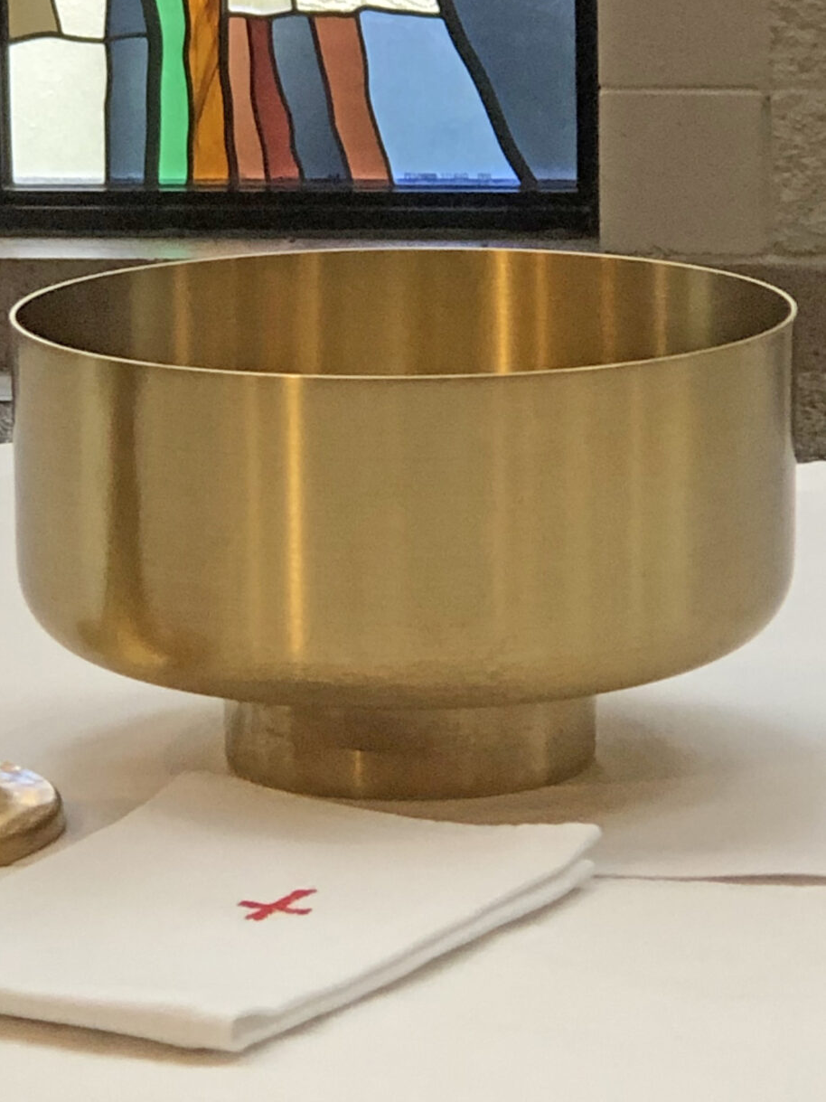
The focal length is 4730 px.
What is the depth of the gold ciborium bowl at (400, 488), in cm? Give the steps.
Edge pixels: (18, 522), (793, 522)
True span ≈ 26.7 cm
Apparent span = 793 - 18 = 775 px
Distance from the camera = focal length × true span / apparent span = 4730 × 26.7 / 775 = 163.0 cm
